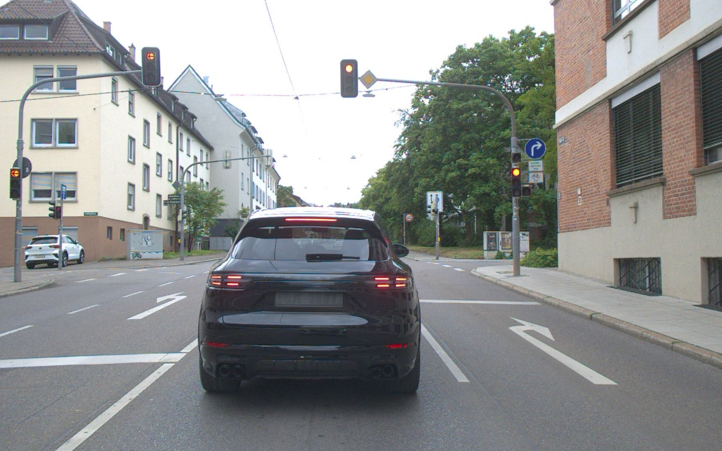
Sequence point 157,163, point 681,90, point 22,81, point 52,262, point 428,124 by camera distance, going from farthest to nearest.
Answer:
point 428,124 > point 157,163 > point 22,81 > point 52,262 > point 681,90

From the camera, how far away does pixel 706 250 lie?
11959mm

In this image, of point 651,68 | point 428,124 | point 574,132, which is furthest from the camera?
point 428,124

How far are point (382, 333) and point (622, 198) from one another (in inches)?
468

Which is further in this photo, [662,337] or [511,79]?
[511,79]

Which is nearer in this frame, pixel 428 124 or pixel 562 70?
pixel 562 70

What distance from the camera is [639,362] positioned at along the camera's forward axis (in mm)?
7779

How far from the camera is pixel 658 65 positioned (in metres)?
13.6

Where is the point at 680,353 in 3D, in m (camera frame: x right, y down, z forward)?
(3.99, 1.53, 8.27)

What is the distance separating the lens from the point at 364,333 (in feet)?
17.4

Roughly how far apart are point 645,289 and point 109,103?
108 feet

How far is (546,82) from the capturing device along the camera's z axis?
82.4ft

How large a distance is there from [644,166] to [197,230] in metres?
42.9

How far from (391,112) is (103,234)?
88.1 ft

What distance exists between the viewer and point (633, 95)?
15099 mm

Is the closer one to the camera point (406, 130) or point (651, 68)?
point (651, 68)

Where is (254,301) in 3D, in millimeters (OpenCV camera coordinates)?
(-870, 594, 5390)

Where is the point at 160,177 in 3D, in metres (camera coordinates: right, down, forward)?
(-14.93, -3.42, 49.20)

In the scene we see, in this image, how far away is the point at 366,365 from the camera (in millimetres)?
5321

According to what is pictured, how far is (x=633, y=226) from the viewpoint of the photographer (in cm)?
1495

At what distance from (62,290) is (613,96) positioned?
1511cm

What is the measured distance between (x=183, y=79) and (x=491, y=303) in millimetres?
60967

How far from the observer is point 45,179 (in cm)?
3679
